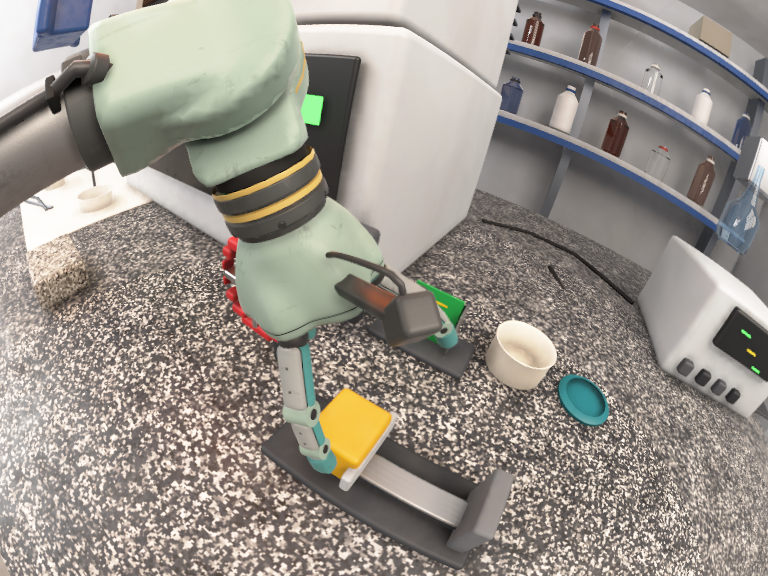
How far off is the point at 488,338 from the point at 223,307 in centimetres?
47.5

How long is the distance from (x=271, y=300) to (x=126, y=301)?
19.34 inches

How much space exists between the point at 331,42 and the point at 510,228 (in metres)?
0.947

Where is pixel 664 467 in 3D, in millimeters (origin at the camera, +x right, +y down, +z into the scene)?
(498, 318, 357)

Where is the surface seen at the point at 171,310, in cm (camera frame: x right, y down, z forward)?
(-35.7, 3.8, 46.3)

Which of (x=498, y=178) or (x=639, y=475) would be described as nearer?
(x=639, y=475)

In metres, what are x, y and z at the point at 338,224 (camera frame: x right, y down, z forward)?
(-0.024, -0.034, 0.169)

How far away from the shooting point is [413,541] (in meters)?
0.257

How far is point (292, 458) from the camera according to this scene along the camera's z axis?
31.2cm

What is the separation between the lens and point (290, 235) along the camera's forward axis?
6.03 inches

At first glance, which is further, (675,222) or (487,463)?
(675,222)

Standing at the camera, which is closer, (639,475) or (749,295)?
(639,475)

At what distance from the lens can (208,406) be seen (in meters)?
0.349

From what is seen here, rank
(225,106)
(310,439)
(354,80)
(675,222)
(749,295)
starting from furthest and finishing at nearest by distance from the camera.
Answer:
(675,222) > (749,295) > (354,80) > (310,439) > (225,106)

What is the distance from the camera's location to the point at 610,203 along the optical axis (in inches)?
73.04

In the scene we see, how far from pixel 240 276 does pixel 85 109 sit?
11.6 centimetres

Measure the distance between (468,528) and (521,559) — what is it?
12.2 cm

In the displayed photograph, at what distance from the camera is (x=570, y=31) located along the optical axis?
145.2 cm

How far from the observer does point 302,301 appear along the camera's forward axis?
0.536 feet

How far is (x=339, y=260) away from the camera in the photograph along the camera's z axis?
16.2 cm

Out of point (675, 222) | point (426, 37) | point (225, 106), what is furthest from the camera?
point (675, 222)

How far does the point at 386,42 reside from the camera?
312 mm

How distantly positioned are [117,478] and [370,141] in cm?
51.2
